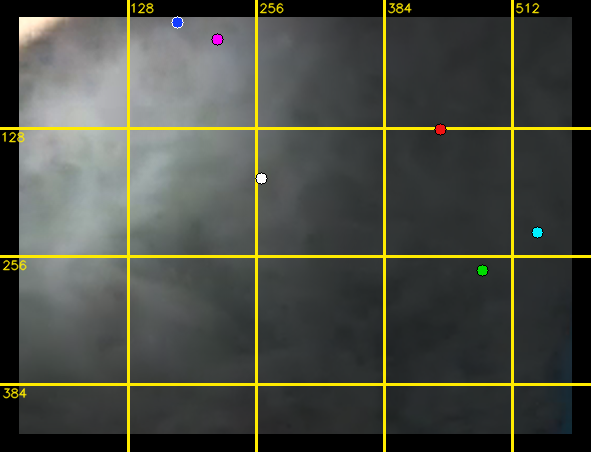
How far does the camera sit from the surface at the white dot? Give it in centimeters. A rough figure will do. 11 cm
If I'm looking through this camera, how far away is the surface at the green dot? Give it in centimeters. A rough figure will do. 12 cm
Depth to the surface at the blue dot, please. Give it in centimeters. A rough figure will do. 11 cm
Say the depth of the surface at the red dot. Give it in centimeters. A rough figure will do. 11 cm
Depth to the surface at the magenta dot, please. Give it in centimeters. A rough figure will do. 11 cm
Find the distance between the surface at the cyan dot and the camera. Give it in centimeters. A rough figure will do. 11 cm
